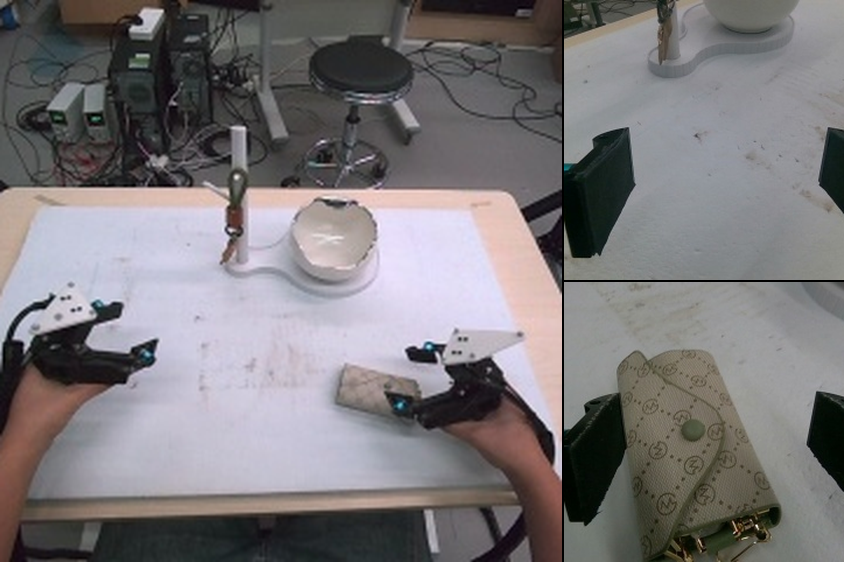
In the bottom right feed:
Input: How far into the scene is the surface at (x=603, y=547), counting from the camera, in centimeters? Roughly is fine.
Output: 11 centimeters.
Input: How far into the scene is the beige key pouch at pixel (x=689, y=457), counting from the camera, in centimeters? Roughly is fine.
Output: 10 centimeters.
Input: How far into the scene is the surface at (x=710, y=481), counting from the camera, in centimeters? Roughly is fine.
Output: 10 centimeters.
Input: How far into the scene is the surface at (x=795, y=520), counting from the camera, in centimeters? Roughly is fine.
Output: 12 centimeters.
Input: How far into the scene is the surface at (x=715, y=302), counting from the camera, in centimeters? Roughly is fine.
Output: 22 centimeters.
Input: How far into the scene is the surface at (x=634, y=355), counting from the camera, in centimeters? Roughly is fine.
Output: 14 centimeters.
